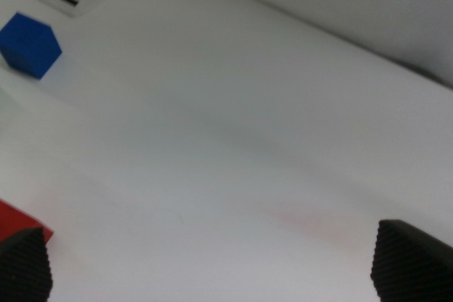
In image terms, is the blue cube at 25,43 left of the end effector? (yes/no) Answer: Yes
What's the approach distance from the fingertips to the blue cube at 25,43? Answer: 38.2cm
From the camera's perspective on the wrist, up or down to point at the blue cube at 25,43? Answer: Up
